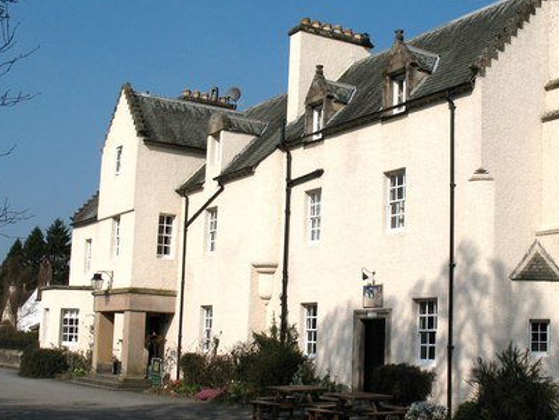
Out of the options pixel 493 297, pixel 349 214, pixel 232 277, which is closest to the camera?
pixel 493 297

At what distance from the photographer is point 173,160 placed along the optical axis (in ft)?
103

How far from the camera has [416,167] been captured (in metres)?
20.1

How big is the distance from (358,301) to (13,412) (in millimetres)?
8756

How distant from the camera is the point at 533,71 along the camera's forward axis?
1977 centimetres

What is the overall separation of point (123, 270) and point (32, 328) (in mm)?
30589

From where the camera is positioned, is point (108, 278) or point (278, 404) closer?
point (278, 404)

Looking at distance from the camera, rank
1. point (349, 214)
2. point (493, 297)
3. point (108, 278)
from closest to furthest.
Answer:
point (493, 297)
point (349, 214)
point (108, 278)

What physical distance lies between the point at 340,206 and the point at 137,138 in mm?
11140

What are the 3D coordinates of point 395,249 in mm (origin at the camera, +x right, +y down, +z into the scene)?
(2838, 962, 20325)

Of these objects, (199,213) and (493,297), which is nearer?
(493,297)

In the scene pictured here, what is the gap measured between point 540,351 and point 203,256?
13.7 m

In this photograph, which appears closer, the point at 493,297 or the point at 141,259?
the point at 493,297

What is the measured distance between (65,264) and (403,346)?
209 ft

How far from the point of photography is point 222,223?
91.6 feet

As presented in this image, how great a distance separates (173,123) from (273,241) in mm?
9704

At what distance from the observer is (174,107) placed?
33.6 metres

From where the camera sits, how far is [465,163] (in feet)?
61.1

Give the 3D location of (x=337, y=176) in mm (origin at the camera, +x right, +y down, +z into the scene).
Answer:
(1594, -929, 22912)

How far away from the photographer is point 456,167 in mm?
18873

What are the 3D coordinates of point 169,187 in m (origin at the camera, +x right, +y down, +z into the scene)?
(-4.10, -0.84, 31.28)

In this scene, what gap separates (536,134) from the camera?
64.3 ft

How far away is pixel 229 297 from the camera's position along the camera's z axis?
26.5m
